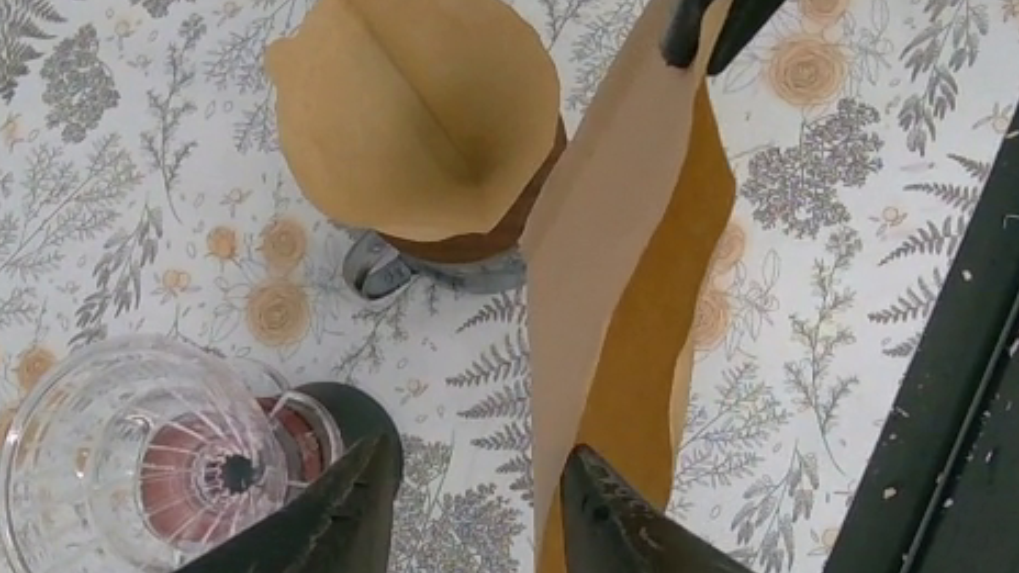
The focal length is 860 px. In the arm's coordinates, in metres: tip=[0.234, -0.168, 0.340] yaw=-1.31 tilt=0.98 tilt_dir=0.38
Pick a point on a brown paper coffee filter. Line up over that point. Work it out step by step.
Brown paper coffee filter: at (416, 91)
Where the gripper would land: (576, 450)
Error right in the picture ≈ -0.060 m
Error up in the picture ≈ 0.150 m
Picture right, in the arm's axes = (cos(yaw), sin(yaw)) = (cos(-1.31), sin(-1.31)) = (0.258, -0.966)
Picture up, in the arm's axes = (-sin(yaw), cos(yaw)) = (0.966, 0.258)
Move = error right × picture right + error up × picture up = -0.060 × (0.258, -0.966) + 0.150 × (0.966, 0.258) = (0.129, 0.097) m
Target = tip + move = (0.234, -0.168) + (0.129, 0.097) = (0.363, -0.071) m
Distance to move = √(0.129² + 0.097²) = 0.161 m
Already lined up (within 0.02 m)? 0.161 ≥ 0.02, so no
